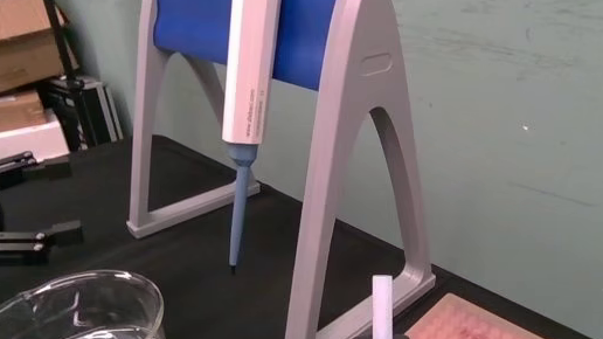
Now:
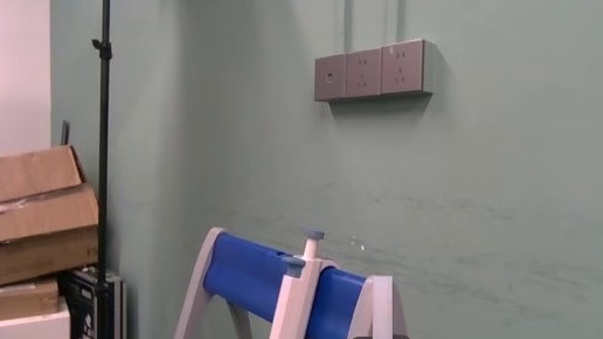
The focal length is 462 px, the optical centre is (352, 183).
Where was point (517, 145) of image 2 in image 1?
out of view
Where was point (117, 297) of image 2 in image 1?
[104, 103]
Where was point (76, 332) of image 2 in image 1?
[73, 142]
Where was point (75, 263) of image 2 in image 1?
[51, 72]
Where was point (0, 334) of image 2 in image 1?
out of view
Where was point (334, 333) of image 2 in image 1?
[309, 64]
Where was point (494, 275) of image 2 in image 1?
[509, 22]
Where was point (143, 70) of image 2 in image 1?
out of view
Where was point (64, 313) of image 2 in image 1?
[54, 124]
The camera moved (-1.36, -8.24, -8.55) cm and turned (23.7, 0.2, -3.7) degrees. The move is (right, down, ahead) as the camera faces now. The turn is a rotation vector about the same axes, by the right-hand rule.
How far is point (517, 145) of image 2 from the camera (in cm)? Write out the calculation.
Same point in image 1: out of view, so can't triangulate
Depth by eye ~ 69.1 cm
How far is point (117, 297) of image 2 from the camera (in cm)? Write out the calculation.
Same point in image 1: (104, 103)
Lens distortion: small
Corrected for the turn = (104, 103) rotated by (-23.7, -0.2, 3.7) degrees = (99, 281)
Shift in x = 99 - 117 = -18 px
Pixels from centre = 99 - 352 = -253 px
Depth = (focal length * move right - pixels from centre * move ahead) / shift = (462 * (-1.36) - (-253) * (-8.55)) / (-18) = (-628.32 - 2163.15) / (-18) = -2791.47 / (-18) = 155.1 cm
